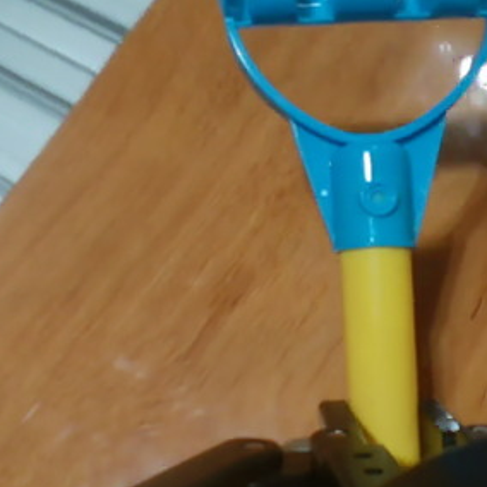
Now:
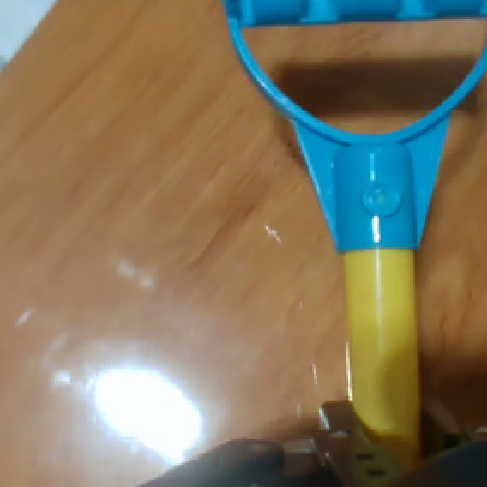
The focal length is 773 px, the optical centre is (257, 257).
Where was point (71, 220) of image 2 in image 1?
[71, 321]
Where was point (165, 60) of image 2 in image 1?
[154, 172]
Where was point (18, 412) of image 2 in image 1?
out of view
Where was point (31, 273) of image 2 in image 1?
[35, 373]
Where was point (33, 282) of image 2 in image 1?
[37, 381]
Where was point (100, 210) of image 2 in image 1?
[98, 310]
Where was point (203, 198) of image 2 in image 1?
[192, 292]
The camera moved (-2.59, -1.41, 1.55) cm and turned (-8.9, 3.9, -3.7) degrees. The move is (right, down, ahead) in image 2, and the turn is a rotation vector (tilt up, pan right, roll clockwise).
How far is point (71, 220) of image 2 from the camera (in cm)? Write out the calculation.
In image 1: (71, 321)
Lens distortion: small
Without the rotation = (71, 321) rotated by (8.9, -3.9, 3.7) degrees = (14, 187)
Shift in x = 14 − 71 = -57 px
Pixels from centre = 14 − 257 = -243 px
Depth = (focal length × move right − pixels from centre × move ahead) / shift = (773 × (-2.59) − (-243) × 1.55) / (-57) = (-2002.07 − (-376.65)) / (-57) = -1625.42 / (-57) = 28.5 cm
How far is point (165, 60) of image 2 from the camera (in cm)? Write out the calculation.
In image 1: (154, 172)
Lens distortion: small
Without the rotation = (154, 172) rotated by (8.9, -3.9, 3.7) degrees = (106, 37)
Shift in x = 106 − 165 = -59 px
Pixels from centre = 106 − 257 = -151 px
Depth = (focal length × move right − pixels from centre × move ahead) / shift = (773 × (-2.59) − (-151) × 1.55) / (-59) = (-2002.07 − (-234.05)) / (-59) = -1768.02 / (-59) = 30.0 cm
